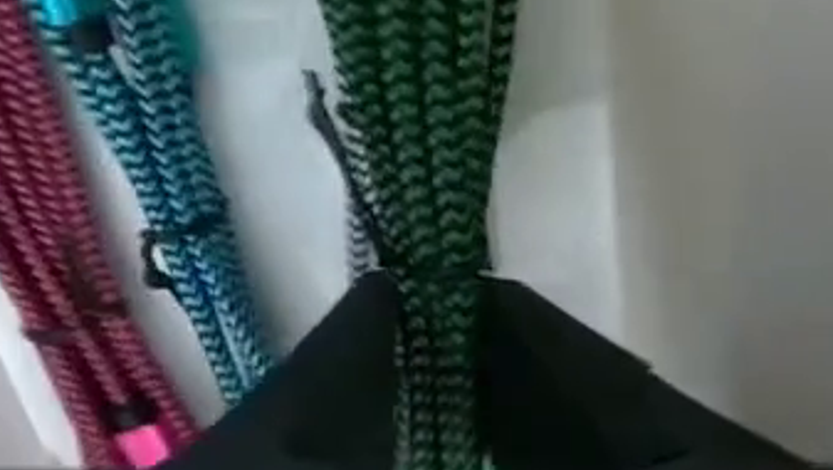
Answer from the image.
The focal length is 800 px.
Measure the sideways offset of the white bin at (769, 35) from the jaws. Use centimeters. 5.1cm to the right
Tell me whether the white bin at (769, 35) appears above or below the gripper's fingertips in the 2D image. above
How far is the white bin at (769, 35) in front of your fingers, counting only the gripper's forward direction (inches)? around 1.0in
